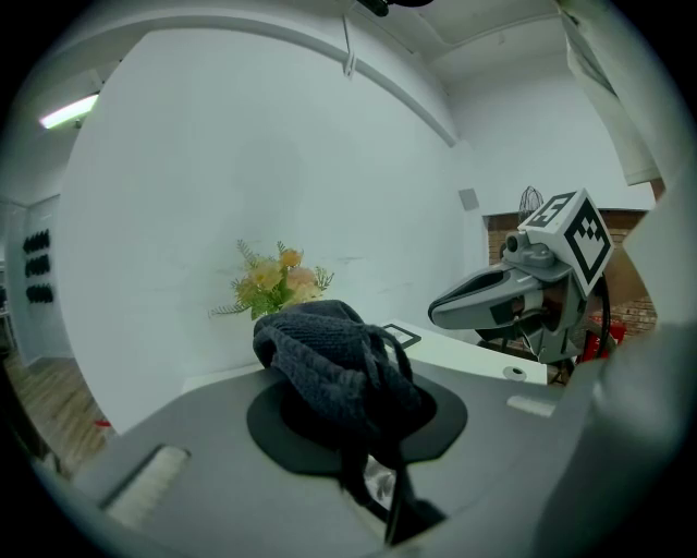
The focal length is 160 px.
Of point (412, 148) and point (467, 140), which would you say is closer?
point (412, 148)

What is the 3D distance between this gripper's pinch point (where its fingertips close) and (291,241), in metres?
0.44

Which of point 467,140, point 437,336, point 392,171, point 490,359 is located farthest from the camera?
point 467,140

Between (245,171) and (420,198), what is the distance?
869mm

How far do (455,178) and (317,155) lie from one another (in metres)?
1.37

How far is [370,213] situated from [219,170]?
1.776ft

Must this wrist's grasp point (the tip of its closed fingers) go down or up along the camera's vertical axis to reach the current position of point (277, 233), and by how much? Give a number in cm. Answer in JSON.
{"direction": "up", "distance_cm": 17.5}

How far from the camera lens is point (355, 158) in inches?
23.05

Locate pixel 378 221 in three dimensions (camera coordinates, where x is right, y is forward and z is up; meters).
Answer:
(0.119, 0.670, 0.227)

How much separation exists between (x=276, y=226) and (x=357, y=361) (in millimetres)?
468

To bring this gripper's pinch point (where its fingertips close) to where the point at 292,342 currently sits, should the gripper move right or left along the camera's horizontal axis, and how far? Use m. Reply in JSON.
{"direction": "left", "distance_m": 0.038}

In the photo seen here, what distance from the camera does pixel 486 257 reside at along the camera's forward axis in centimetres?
135.1

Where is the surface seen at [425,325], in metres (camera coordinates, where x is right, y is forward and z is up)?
(0.455, 0.923, -0.304)

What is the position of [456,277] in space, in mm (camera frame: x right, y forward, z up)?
(859, 1188, -16)

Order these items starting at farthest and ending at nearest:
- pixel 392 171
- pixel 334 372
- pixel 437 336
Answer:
1. pixel 392 171
2. pixel 437 336
3. pixel 334 372

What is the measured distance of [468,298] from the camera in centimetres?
12.2

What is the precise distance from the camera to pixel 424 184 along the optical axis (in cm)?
88.3

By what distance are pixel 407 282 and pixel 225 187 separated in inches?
32.30

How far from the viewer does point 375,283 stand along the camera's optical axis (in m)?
0.67

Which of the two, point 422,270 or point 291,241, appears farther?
point 422,270

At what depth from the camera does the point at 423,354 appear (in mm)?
440

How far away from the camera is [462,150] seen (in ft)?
4.02

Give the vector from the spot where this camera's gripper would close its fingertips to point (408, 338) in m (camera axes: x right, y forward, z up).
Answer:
(0.196, 0.422, -0.166)

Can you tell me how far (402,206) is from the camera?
2.502 ft

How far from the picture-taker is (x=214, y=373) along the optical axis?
1.111 feet

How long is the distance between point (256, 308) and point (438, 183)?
51.07 inches

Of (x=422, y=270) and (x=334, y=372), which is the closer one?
(x=334, y=372)
